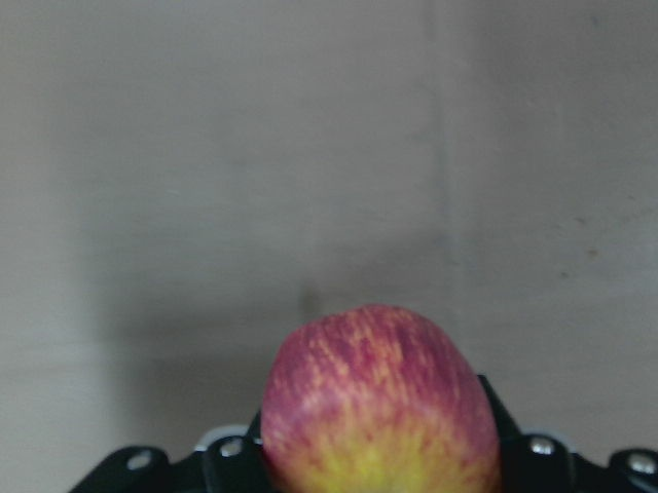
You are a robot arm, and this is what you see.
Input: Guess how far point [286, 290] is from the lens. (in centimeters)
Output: Roughly 21 cm.
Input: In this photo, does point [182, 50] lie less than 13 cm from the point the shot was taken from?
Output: no
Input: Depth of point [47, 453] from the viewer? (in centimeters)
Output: The camera is 22 cm from point [47, 453].
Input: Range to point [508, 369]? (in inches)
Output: 8 in from the camera.
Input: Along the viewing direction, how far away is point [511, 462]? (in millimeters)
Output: It's 104 mm away.
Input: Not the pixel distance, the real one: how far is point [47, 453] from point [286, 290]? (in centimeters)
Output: About 13 cm.
